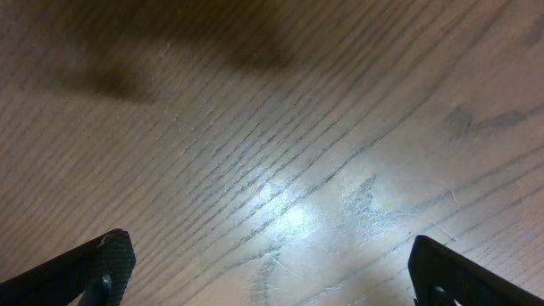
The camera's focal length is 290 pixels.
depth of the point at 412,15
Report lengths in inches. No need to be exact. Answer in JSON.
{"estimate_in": 5}

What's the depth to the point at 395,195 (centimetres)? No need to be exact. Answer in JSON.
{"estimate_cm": 17}

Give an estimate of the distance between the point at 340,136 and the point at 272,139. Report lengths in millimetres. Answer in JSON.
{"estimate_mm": 36}

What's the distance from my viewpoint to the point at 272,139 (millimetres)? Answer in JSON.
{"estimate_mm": 153}

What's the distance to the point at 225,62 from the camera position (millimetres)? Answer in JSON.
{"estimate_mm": 137}

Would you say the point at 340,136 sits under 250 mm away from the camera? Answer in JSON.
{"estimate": true}

